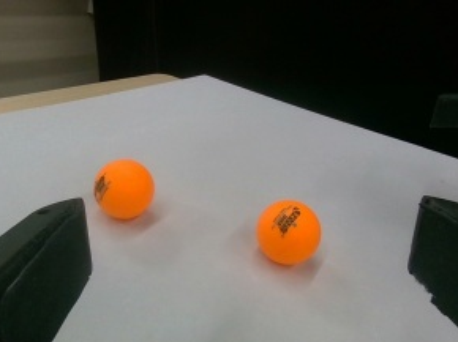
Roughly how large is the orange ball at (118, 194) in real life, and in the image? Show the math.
True span ≈ 3.7 cm
Endpoints: (103, 210), (144, 168)
Span in the image = √((144 − 103)² + (210 − 168)²) = 59 px
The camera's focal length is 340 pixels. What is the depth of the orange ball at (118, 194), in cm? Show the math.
Depth = focal length × true span ÷ span in the image = 340 × 3.7 ÷ 59 = 21.3 cm
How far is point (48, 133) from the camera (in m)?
0.328
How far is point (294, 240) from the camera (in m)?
0.196
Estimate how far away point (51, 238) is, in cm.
6.7
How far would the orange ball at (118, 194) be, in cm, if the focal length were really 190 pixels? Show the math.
Depth = focal length × true span ÷ span in the image = 190 × 3.7 ÷ 59 = 11.9 cm
